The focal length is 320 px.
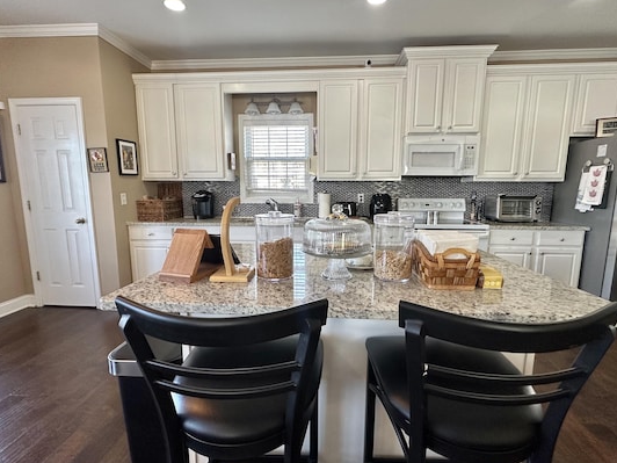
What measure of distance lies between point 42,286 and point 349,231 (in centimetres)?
373

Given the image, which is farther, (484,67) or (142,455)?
(484,67)

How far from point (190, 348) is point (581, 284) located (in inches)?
154

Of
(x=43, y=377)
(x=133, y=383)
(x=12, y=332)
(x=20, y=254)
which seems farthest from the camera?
(x=20, y=254)

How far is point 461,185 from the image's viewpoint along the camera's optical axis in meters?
3.75

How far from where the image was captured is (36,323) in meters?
3.00

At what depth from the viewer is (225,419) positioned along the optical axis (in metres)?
0.83

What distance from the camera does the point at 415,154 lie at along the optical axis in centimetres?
346

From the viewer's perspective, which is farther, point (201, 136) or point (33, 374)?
point (201, 136)

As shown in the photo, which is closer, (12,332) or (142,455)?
(142,455)

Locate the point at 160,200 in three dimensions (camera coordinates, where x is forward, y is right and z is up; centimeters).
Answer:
(360, -167, 35)

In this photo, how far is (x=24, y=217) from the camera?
129 inches

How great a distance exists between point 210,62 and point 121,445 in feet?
12.5

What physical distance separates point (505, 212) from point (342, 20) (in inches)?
102

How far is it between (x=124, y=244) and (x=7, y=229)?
109 centimetres

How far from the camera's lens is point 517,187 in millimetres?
3737

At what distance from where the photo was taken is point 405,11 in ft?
8.87

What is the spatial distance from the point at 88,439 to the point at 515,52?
4.99m

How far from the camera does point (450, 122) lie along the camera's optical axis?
335 centimetres

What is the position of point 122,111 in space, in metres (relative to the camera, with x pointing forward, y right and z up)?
(3.38, -1.97, 1.26)

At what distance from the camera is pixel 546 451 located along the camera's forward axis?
767 millimetres

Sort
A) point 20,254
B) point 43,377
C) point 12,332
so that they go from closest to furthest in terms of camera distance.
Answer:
1. point 43,377
2. point 12,332
3. point 20,254

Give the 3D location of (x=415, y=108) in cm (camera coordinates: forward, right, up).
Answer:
(336, 113, 130)
